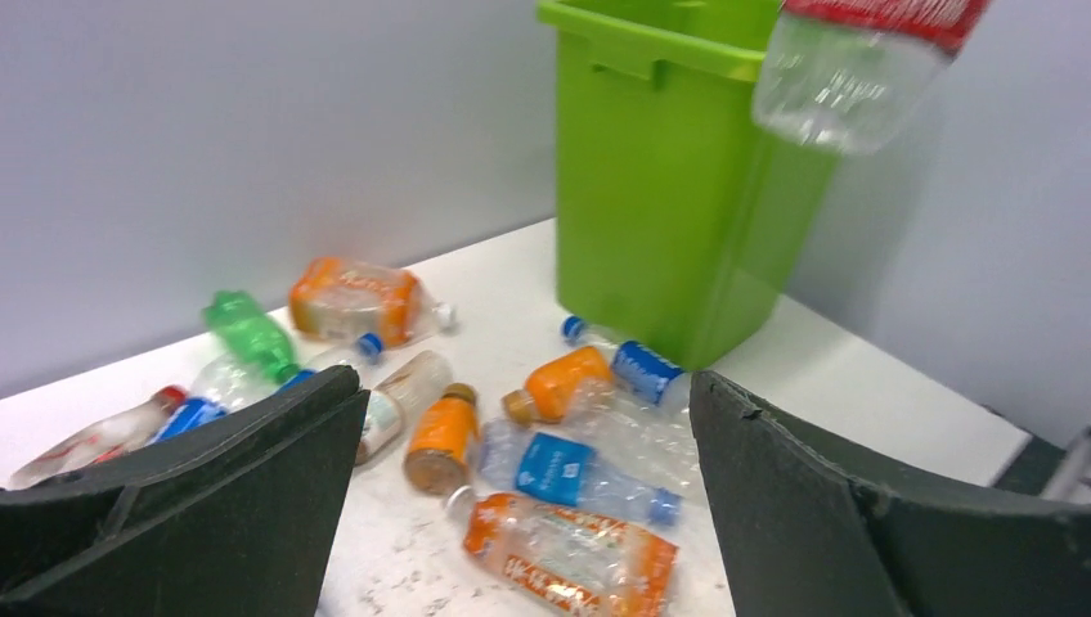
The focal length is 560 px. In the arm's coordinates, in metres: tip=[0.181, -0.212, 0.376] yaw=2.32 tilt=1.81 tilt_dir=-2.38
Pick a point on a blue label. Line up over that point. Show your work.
Blue label: at (559, 456)
Spot straight below the gripper: below the image
Offset right in the image ~ 0.035 m
Offset up in the image ~ 0.239 m
Image right, in the arm's axes = (cos(yaw), sin(yaw)) = (cos(2.32), sin(2.32)) = (-0.681, 0.732)
Image up, in the arm's axes = (-sin(yaw), cos(yaw)) = (-0.732, -0.681)
Move = offset right * image right + offset up * image up = 0.035 * (-0.681, 0.732) + 0.239 * (-0.732, -0.681) = (-0.199, -0.137) m
Goal = tip + move = (0.181, -0.212) + (-0.199, -0.137) = (-0.018, -0.349) m
Length of the move = sqrt((-0.199)**2 + (-0.137)**2) = 0.242 m
Lined up before moving (within 0.02 m)? 0.242 >= 0.02, so no
